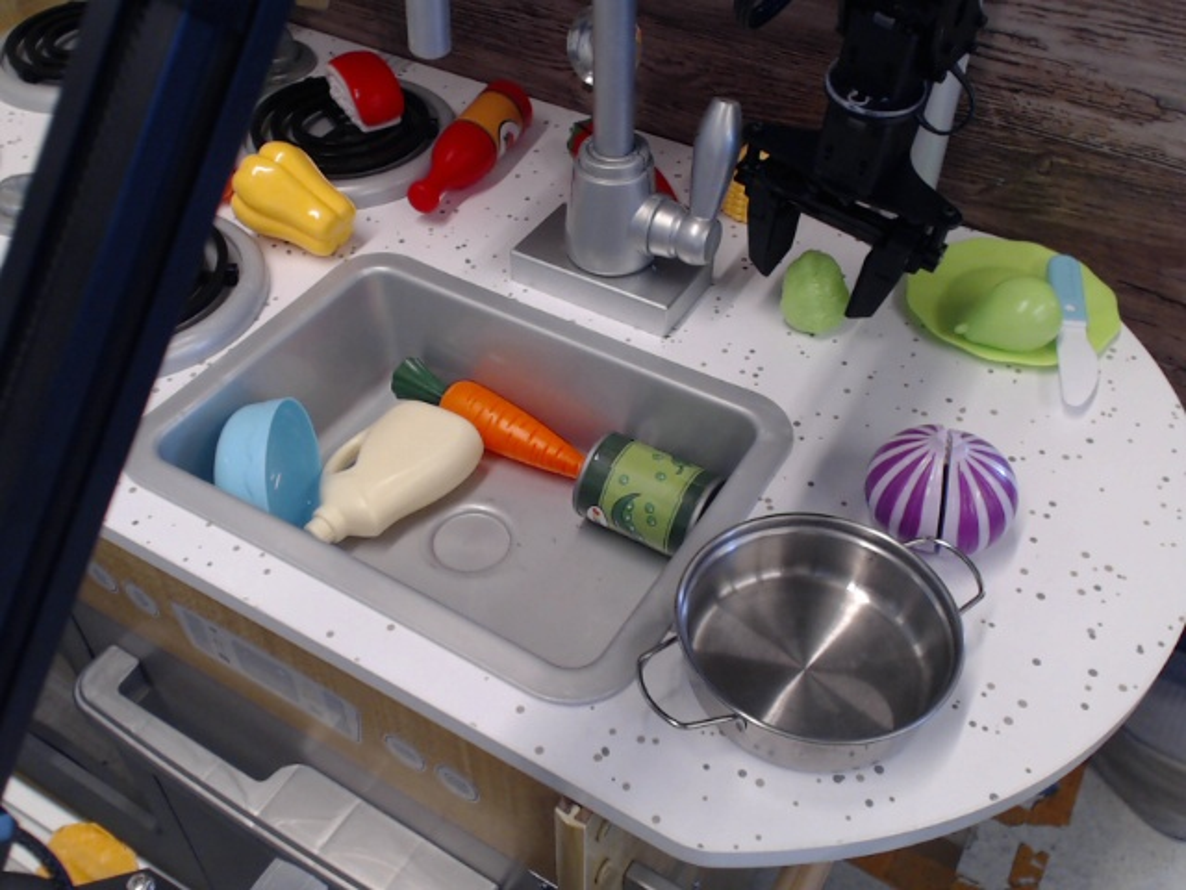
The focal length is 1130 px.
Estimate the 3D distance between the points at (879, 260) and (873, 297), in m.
0.022
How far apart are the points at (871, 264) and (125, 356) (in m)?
0.378
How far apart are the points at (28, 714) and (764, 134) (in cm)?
39.4
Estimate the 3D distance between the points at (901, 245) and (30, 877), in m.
0.389
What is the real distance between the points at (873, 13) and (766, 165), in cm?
9.5
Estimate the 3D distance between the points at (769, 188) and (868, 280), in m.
0.060
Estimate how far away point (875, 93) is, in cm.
44.0
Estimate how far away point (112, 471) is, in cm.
18.6
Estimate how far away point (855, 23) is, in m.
0.427
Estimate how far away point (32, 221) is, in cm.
17.1
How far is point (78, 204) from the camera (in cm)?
16.6
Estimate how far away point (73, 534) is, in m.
0.185
